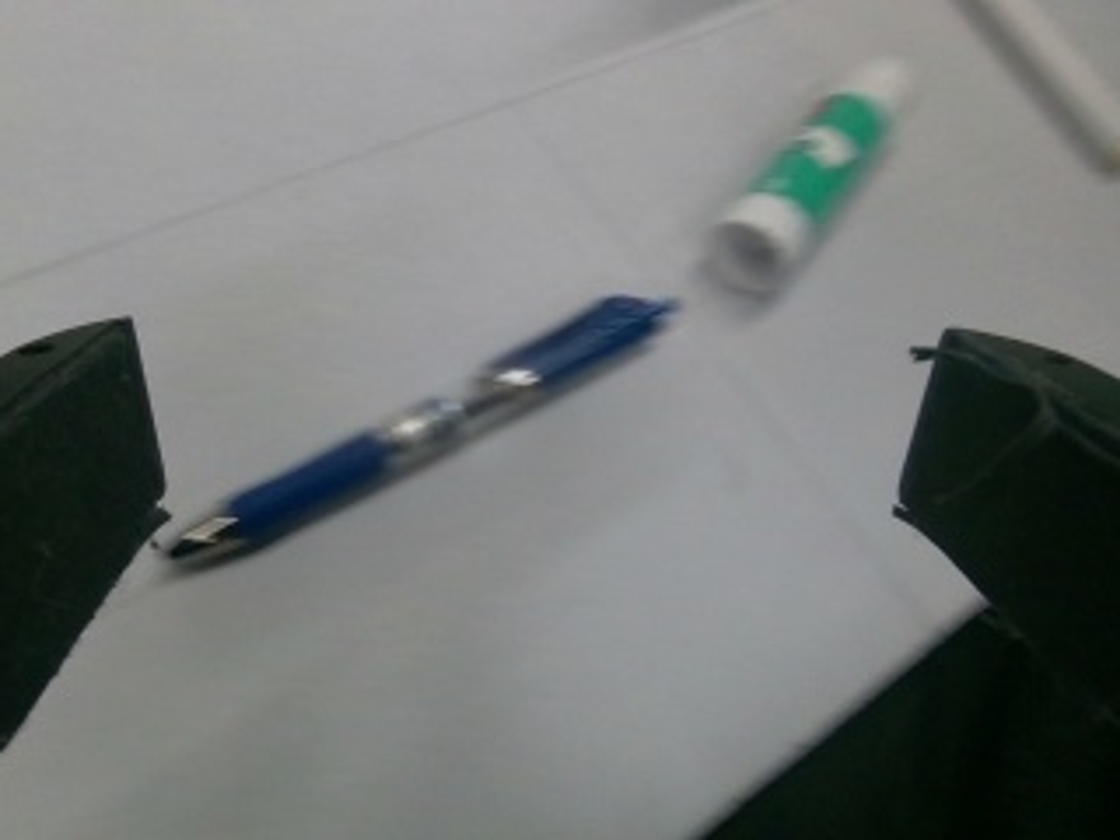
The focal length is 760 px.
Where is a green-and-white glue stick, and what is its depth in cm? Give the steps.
Pixel: (764, 236)
Opposite edges: (787, 147), (845, 197)
Span in the image = √((845 - 787)² + (197 - 147)²) = 77 px
Real span ≈ 2.3 cm
Distance from the camera = focal length · real span / span in the image = 760 · 2.3 / 77 = 22.7 cm
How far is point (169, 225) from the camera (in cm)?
21.1
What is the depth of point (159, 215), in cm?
21.2
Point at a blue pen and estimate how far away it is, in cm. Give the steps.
Pixel: (610, 327)
Opposite edges: (180, 559), (661, 302)
Span in the image = √((661 - 180)² + (559 - 302)²) = 545 px
Real span ≈ 14.1 cm
Distance from the camera = focal length · real span / span in the image = 760 · 14.1 / 545 = 19.7 cm
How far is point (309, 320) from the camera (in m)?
0.204
